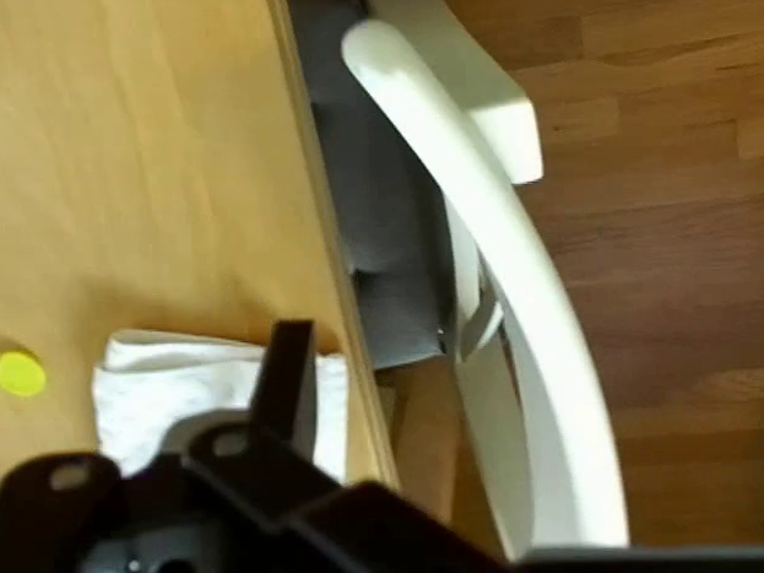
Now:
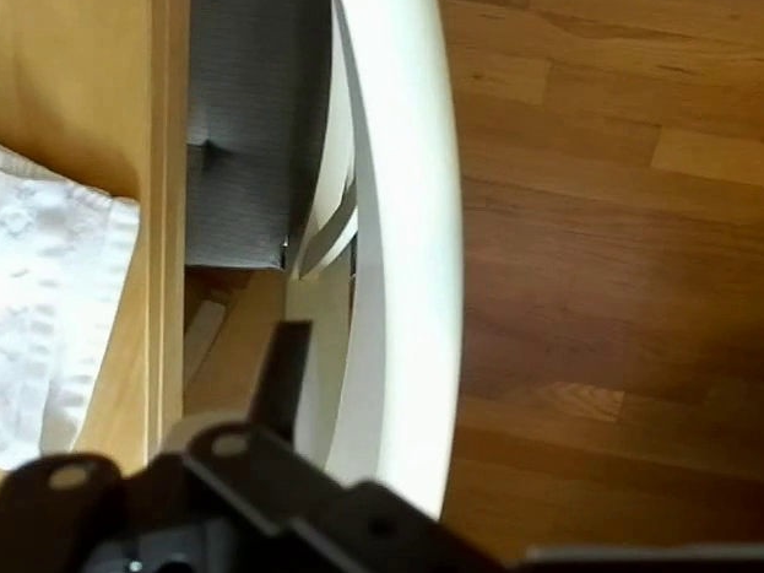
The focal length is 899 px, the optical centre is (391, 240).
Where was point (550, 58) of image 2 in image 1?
[616, 91]
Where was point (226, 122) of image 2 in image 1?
[366, 249]
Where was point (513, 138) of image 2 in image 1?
[604, 169]
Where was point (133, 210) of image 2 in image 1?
[340, 361]
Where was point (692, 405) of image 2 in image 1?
out of view
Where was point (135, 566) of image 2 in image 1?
on the gripper
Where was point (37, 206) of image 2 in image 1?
hidden
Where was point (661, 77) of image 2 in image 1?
[723, 77]
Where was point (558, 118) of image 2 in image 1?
[640, 140]
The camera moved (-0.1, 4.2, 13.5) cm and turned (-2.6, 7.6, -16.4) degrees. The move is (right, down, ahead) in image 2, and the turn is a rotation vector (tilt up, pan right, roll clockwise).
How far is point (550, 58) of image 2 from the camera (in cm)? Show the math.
In image 1: (616, 91)
Lens distortion: small
Without the rotation = (616, 91) rotated by (2.6, -7.6, 16.4) degrees = (533, 106)
Parallax in y = 106 - 58 = 48 px
Pixels from centre = 106 - 240 = -134 px
Depth = (focal length · move down - pixels from centre · move ahead) / parallax = (899 · 4.2 - (-134) · 13.5) / 48 = (3775.8 - (-1809)) / 48 = 5584.8 / 48 = 116.4 cm
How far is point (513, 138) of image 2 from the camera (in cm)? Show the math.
In image 1: (604, 169)
Lens distortion: small
Without the rotation = (604, 169) rotated by (2.6, -7.6, 16.4) degrees = (500, 176)
Parallax in y = 176 - 138 = 38 px
Pixels from centre = 176 - 240 = -64 px
Depth = (focal length · move down - pixels from centre · move ahead) / parallax = (899 · 4.2 - (-64) · 13.5) / 38 = (3775.8 - (-864)) / 38 = 4639.8 / 38 = 122.1 cm
